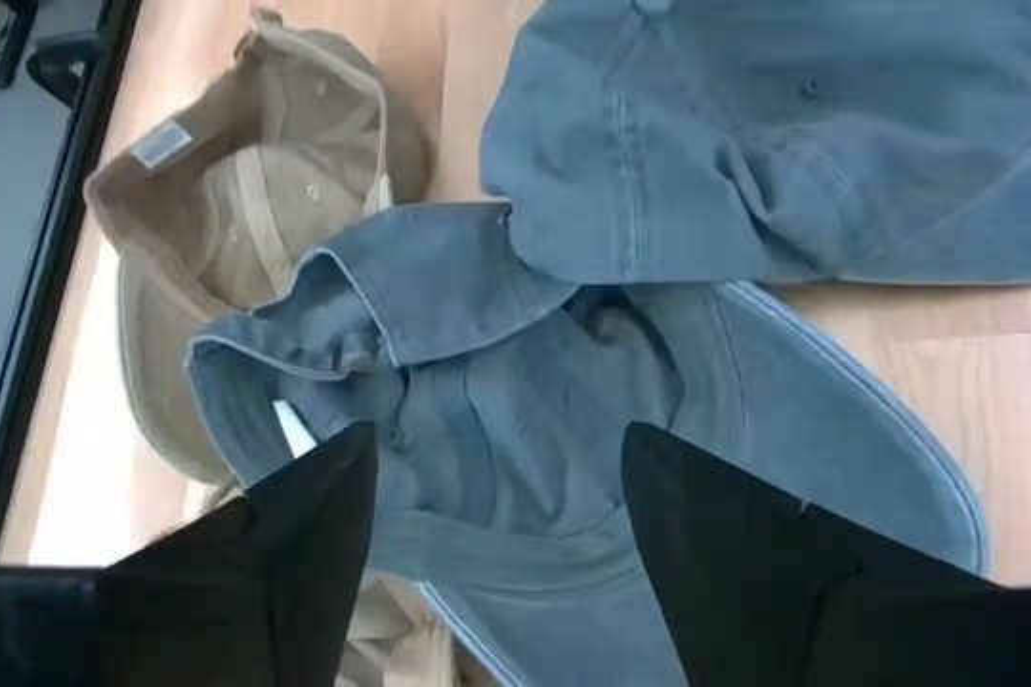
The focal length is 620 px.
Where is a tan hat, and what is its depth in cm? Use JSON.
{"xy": [289, 155], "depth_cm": 35.4}
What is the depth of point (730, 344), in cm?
22.1
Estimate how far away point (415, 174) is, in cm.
33.1
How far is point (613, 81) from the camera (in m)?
0.22
